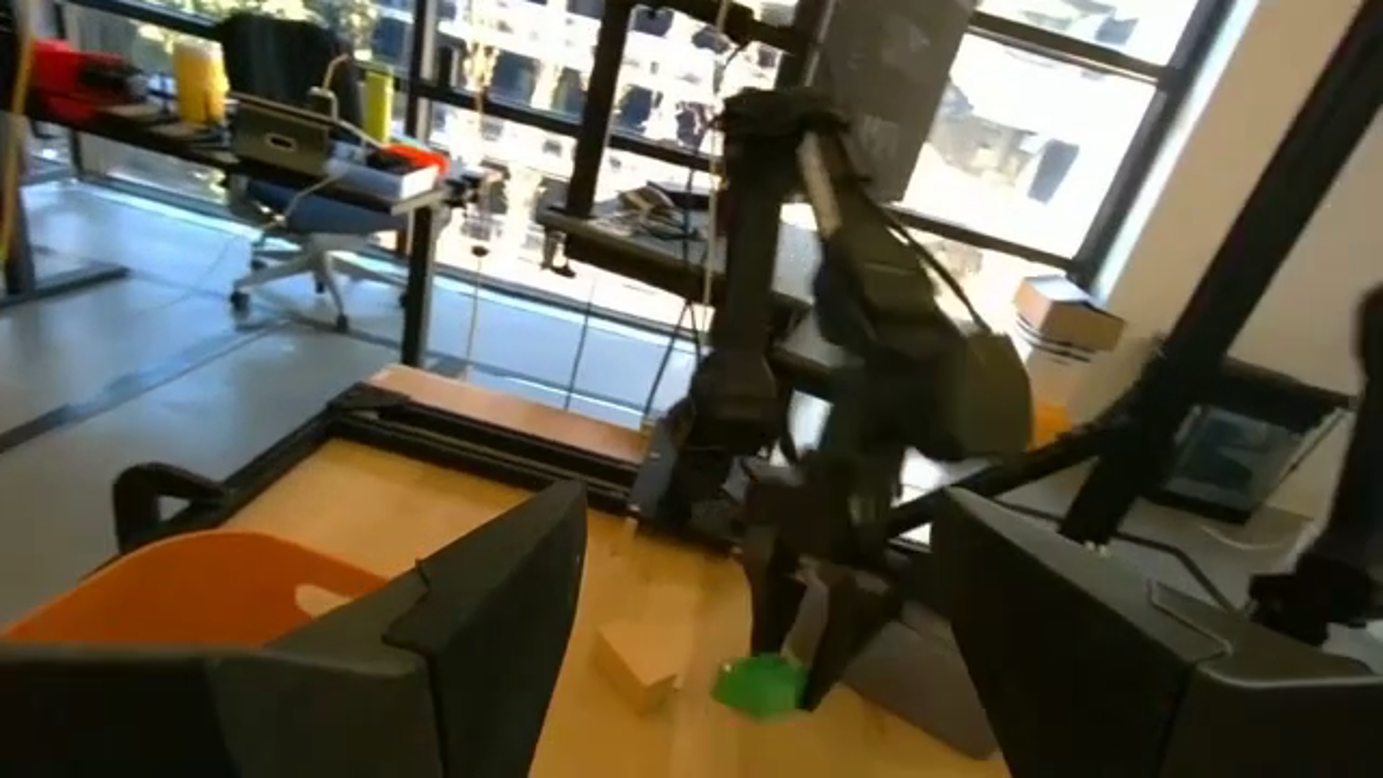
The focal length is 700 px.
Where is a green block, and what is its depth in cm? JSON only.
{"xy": [761, 681], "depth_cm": 42.6}
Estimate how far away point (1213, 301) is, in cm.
55.6
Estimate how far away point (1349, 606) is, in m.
0.642
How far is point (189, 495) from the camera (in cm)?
55.0
